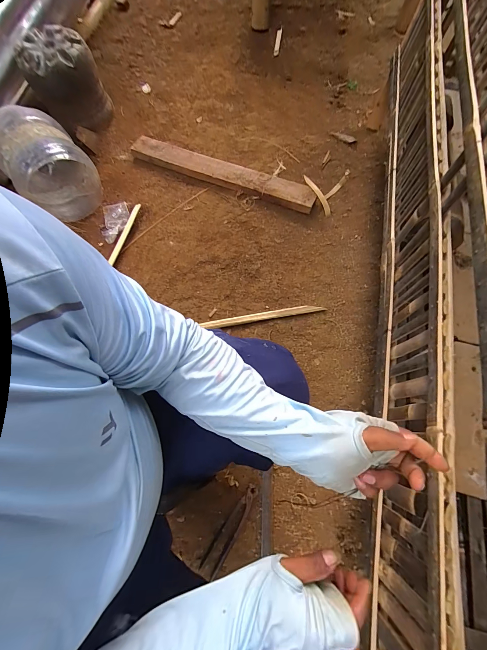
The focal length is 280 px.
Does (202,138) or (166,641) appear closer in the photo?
(166,641)

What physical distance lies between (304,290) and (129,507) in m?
0.74

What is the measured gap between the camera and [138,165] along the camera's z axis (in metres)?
1.16

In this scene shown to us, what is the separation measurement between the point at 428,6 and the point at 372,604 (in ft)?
4.28

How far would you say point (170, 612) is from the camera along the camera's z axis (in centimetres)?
30.5

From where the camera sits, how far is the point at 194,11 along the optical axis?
6.389 ft

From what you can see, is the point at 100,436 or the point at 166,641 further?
the point at 166,641

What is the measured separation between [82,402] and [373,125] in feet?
4.53

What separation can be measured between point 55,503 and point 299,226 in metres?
0.95

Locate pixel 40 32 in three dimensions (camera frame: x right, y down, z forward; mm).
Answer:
(-822, -1182, 1116)

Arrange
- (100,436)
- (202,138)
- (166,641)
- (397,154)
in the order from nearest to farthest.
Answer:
(100,436), (166,641), (397,154), (202,138)

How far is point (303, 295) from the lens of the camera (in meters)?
0.88

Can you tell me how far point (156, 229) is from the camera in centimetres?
101.4

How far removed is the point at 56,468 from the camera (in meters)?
0.18

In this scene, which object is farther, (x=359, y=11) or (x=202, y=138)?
(x=359, y=11)

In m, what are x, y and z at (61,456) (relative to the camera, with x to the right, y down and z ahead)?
(-0.120, 0.087, 0.182)

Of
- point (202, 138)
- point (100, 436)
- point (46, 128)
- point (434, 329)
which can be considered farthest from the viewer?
point (202, 138)

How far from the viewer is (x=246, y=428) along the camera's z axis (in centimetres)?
32.7

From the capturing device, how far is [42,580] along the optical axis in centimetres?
19.3

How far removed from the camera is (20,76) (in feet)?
3.63

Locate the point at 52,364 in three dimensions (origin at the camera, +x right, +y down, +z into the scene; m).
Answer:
(-0.119, 0.025, 0.171)

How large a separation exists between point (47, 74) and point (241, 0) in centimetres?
131.6

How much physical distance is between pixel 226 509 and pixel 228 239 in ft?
2.65
